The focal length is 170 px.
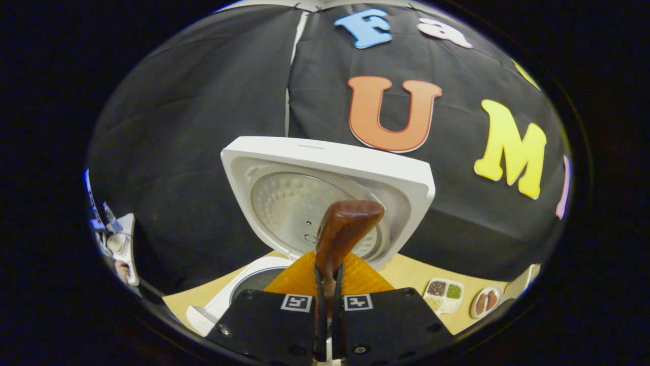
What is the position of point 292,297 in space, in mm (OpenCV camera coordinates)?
(-18, 66, 66)

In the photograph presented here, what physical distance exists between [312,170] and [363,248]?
135mm

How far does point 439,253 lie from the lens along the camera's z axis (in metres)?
0.462

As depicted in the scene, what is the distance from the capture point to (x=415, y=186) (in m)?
0.113

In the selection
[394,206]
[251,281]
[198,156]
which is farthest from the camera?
[198,156]

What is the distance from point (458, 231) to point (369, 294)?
56.9 centimetres

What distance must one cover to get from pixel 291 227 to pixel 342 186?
0.116 metres

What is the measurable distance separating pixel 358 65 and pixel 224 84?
0.560 meters

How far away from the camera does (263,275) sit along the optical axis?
257mm

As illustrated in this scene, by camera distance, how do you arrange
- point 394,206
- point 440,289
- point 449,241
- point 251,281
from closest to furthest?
point 394,206
point 251,281
point 440,289
point 449,241

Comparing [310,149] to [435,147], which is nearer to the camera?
[310,149]

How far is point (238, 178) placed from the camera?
0.193m

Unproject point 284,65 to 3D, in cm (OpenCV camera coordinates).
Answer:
(-21.3, -69.6, 59.3)

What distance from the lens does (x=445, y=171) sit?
414 millimetres

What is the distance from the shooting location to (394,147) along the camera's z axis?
481 millimetres

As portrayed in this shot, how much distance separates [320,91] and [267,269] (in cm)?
72.6

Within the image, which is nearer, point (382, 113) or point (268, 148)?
point (268, 148)

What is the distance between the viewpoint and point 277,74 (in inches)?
23.42

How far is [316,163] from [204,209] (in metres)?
0.791

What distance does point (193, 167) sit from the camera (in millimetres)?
583

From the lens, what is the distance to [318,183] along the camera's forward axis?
15.8cm

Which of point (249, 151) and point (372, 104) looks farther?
point (372, 104)

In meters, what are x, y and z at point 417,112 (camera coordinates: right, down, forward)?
(0.285, -0.261, 0.407)
